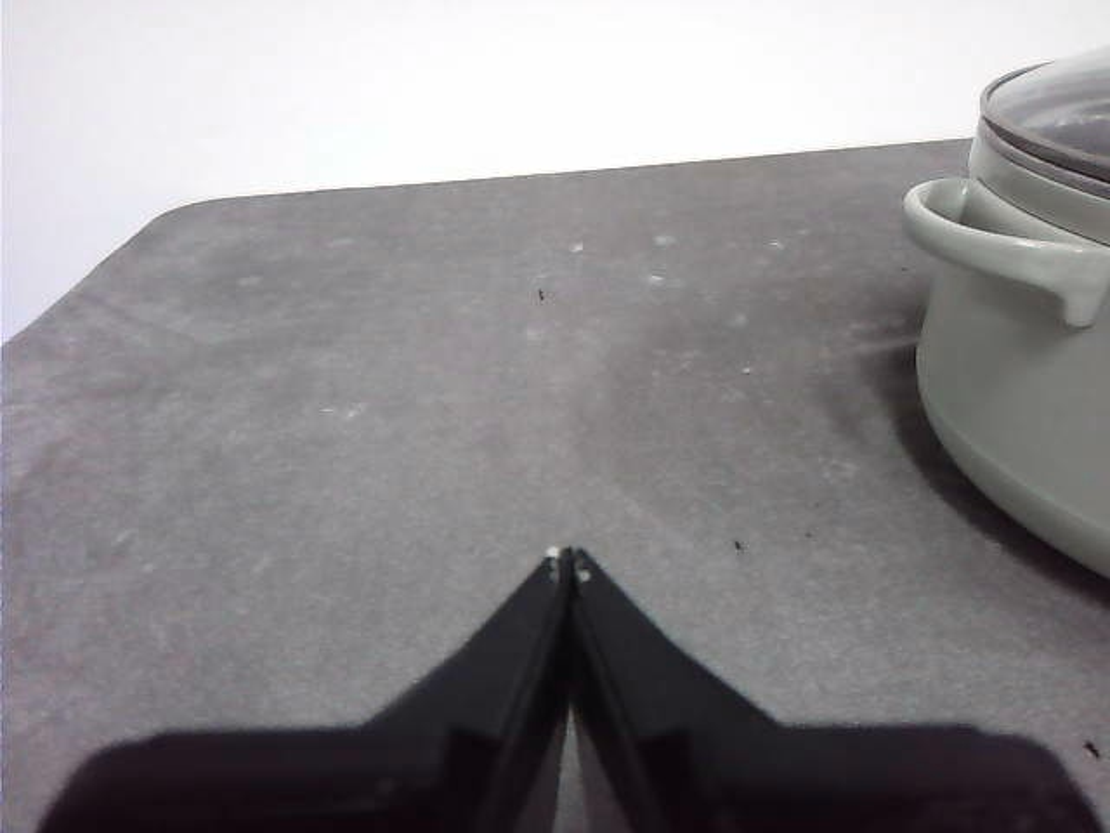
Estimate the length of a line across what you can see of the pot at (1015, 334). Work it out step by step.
Physical span ≈ 16.6 cm
Edge pixels: (1006, 77), (1006, 511)
Apparent span = 511 - 77 = 434 px
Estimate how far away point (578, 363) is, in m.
0.433
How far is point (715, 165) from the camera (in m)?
0.727
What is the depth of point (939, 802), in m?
0.052
